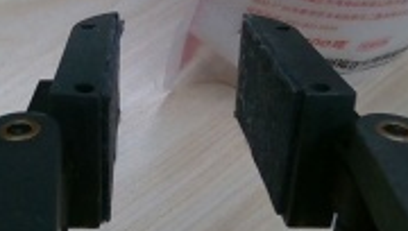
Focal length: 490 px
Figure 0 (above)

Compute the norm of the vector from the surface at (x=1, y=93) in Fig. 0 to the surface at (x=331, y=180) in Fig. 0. 12.8 cm
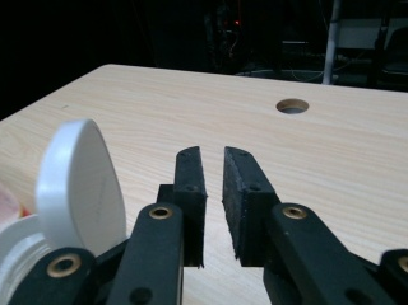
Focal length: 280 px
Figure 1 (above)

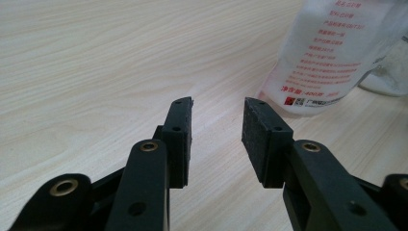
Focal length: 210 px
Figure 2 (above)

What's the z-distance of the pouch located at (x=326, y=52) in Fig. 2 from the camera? 14.6 cm
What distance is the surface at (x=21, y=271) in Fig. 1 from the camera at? 18.3 cm
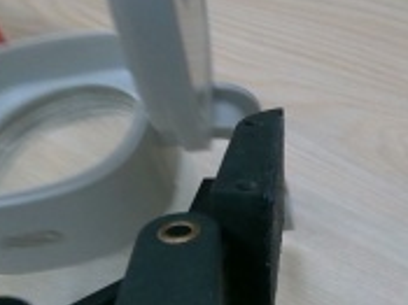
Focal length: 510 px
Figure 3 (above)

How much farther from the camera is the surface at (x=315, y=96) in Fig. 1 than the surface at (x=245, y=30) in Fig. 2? 15.7 cm
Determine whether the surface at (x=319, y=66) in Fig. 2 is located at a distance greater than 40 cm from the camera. No
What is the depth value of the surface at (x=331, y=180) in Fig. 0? 8.6 cm
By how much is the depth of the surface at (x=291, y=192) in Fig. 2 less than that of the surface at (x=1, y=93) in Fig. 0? 9.9 cm
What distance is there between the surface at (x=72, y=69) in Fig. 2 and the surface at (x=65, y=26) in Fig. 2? 8.1 cm
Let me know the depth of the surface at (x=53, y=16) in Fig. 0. 19.5 cm
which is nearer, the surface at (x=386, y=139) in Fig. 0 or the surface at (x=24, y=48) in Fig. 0 The surface at (x=386, y=139) in Fig. 0
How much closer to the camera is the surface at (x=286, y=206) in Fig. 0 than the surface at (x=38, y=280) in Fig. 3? 16.6 cm
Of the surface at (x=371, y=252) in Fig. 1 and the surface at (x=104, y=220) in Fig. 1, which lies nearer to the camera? The surface at (x=104, y=220) in Fig. 1
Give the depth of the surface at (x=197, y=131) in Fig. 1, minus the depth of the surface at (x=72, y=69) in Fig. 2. 21.7 cm
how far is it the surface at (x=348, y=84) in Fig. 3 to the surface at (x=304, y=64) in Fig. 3 3.5 cm
